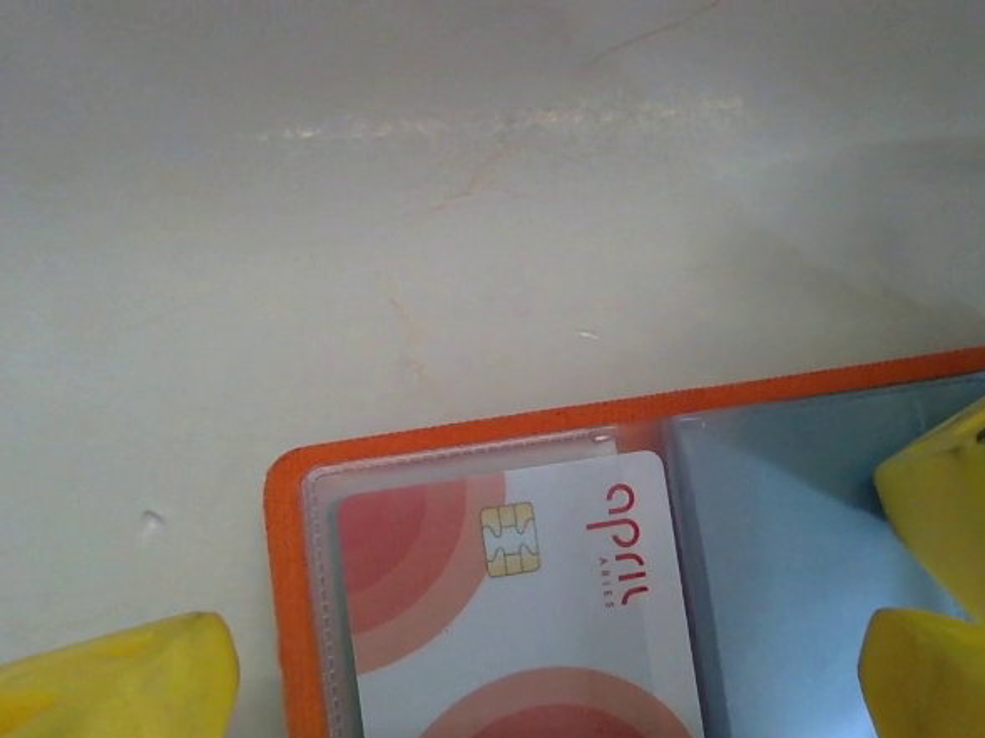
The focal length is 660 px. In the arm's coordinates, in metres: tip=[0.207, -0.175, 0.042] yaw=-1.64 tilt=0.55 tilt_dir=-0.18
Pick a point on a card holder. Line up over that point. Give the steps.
Card holder: at (674, 400)
Spot straight below the gripper: (538, 611)
Gap right in the image ≈ 0.025 m
Gap up in the image ≈ 0.038 m
Image right, in the arm's axes = (cos(yaw), sin(yaw)) = (cos(-1.64), sin(-1.64)) = (-0.069, -0.998)
Image up, in the arm's axes = (-sin(yaw), cos(yaw)) = (0.998, -0.069)
Move = gap right * image right + gap up * image up = 0.025 * (-0.069, -0.998) + 0.038 * (0.998, -0.069) = (0.036, -0.028) m
Goal = tip + move = (0.207, -0.175) + (0.036, -0.028) = (0.243, -0.203) m
Distance to move = sqrt(0.036^2 + (-0.028)^2) = 0.046 m
Lined up already (within 0.02 m)? 0.046 >= 0.02, so no
